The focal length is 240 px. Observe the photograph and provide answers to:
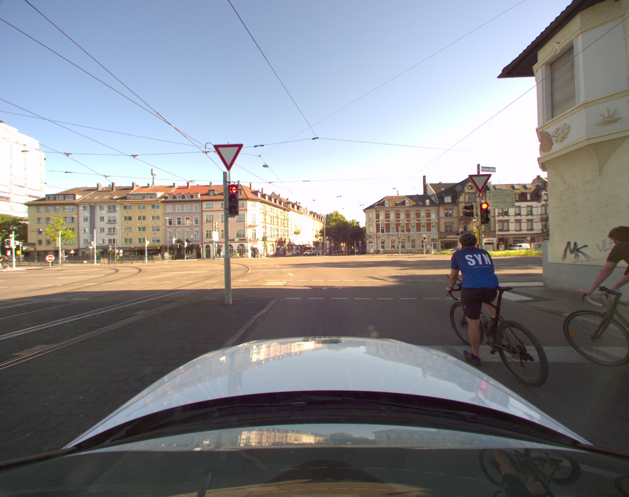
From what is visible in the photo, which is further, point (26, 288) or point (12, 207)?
point (12, 207)

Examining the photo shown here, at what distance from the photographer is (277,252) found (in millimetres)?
69886

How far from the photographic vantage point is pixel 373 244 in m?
57.6

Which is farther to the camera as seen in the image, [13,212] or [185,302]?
[13,212]

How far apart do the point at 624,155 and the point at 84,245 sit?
84.5 m

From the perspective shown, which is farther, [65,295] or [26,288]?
[26,288]

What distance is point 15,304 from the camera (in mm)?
6729

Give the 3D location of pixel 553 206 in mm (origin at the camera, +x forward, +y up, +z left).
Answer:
(7380, 1265, -7358)

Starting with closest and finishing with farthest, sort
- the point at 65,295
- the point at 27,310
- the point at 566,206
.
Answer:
the point at 27,310
the point at 566,206
the point at 65,295

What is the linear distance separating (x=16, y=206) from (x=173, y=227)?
211 feet

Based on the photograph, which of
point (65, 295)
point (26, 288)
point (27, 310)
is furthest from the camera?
point (26, 288)

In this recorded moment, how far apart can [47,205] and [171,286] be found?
78.9 meters

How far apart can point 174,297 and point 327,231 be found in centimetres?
6252

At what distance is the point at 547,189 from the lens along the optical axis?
293 inches

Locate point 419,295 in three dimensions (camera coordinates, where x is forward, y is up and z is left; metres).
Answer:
(7.47, -1.50, -3.21)

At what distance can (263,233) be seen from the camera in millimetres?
61306

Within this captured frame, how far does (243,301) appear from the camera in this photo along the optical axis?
659 cm

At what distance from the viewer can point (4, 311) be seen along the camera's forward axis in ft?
19.3

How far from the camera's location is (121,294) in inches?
317

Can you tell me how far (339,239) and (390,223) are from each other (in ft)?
79.0

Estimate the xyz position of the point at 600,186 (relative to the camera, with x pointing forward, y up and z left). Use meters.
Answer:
(6.12, 1.55, -7.32)

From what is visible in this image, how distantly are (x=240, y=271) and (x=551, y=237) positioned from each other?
1505 cm

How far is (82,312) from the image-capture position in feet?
18.3
